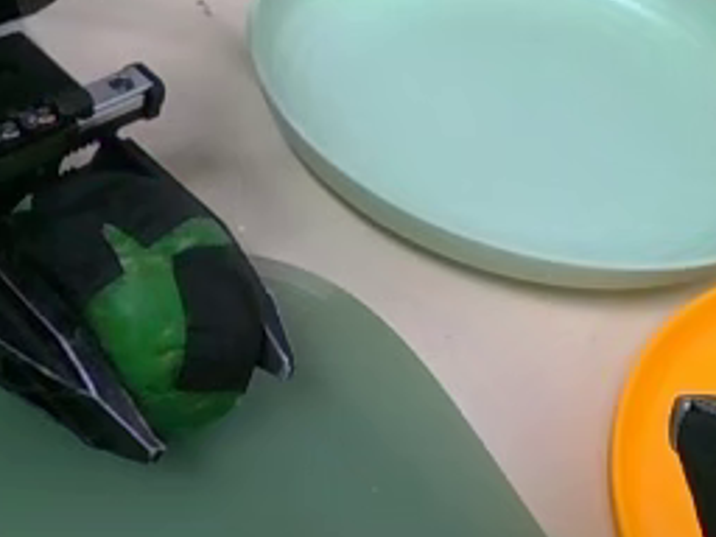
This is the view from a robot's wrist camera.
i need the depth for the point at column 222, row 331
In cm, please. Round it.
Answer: 24 cm
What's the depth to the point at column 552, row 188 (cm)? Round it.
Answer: 37 cm
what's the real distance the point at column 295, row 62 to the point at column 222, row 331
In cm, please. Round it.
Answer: 18 cm
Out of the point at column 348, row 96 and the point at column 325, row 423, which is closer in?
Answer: The point at column 325, row 423
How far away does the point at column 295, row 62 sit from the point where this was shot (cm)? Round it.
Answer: 40 cm
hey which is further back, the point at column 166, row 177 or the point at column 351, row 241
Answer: The point at column 351, row 241
